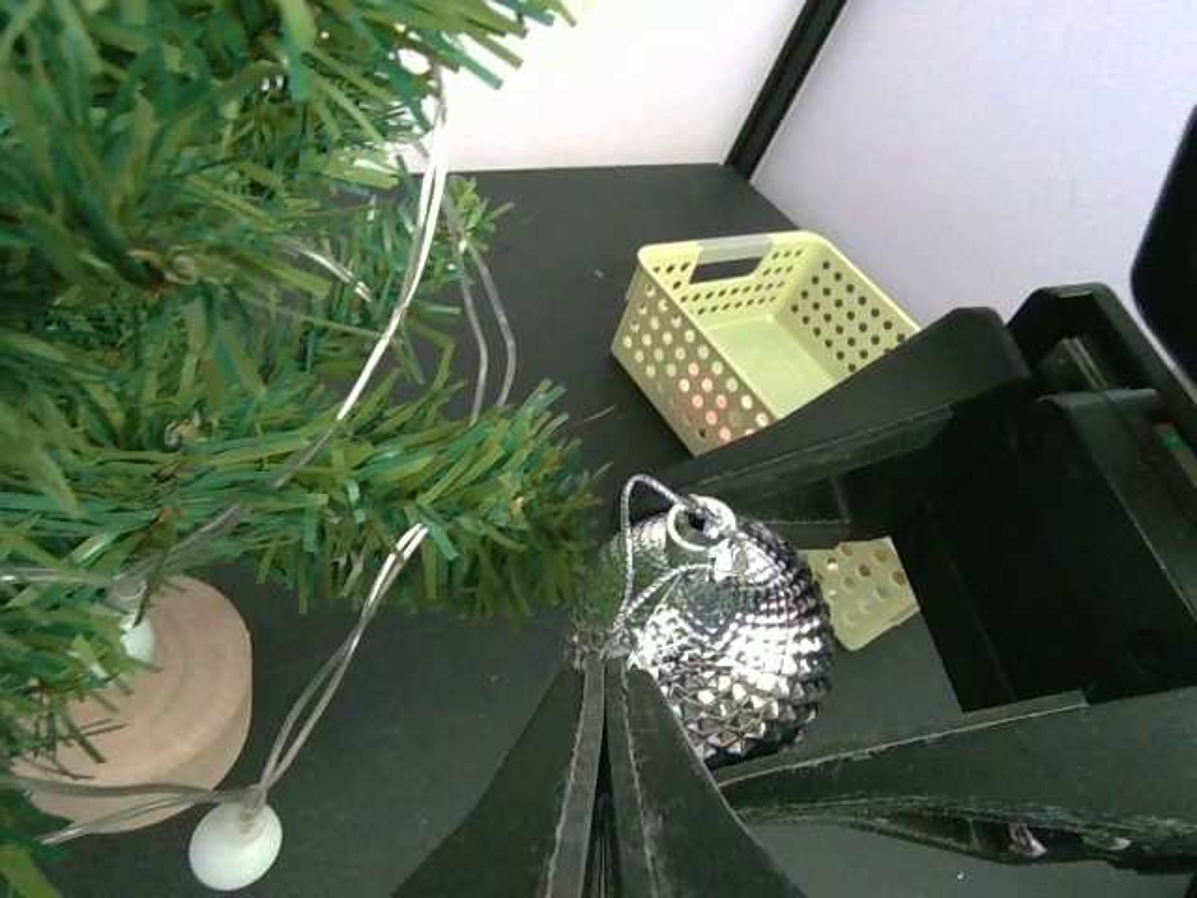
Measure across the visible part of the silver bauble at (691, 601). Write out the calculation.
Actual size ≈ 4.4 cm
Opposite edges: (620, 535), (815, 716)
Size in pixels = sqrt((815 - 620)^2 + (716 - 535)^2) = 266 px
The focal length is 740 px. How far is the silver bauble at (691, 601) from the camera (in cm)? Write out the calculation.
Depth = focal length * actual size / size in pixels = 740 * 4.4 / 266 = 12.2 cm
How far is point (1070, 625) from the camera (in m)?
0.132
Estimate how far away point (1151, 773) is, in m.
0.097
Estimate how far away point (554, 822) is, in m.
0.057
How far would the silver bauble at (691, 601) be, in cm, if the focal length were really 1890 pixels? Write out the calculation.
Depth = focal length * actual size / size in pixels = 1890 * 4.4 / 266 = 31.3 cm
